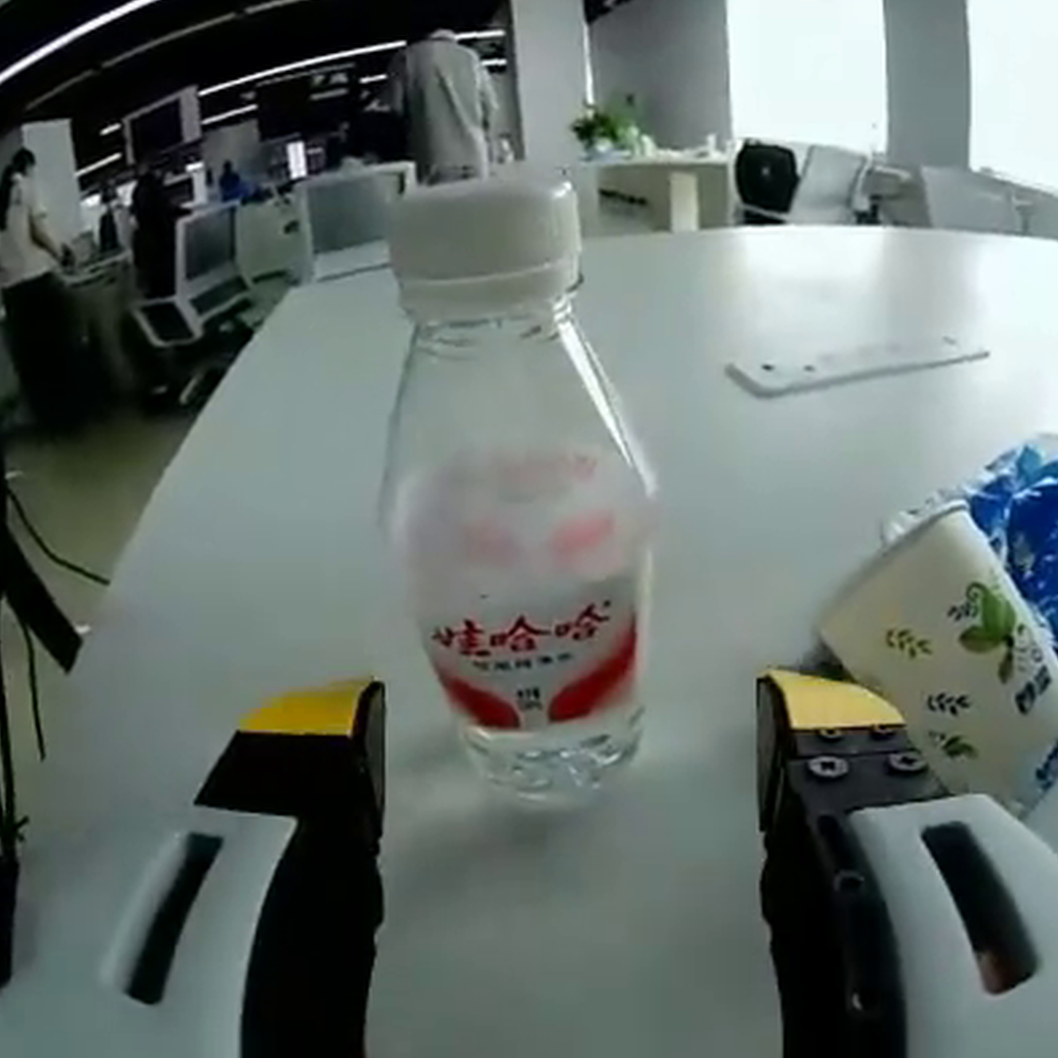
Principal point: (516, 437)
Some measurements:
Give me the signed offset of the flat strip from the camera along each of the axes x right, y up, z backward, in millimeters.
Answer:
254, 70, -431
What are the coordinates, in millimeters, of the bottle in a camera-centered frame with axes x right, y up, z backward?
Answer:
-6, -10, -97
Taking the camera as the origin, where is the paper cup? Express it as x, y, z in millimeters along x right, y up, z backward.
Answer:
114, -57, -120
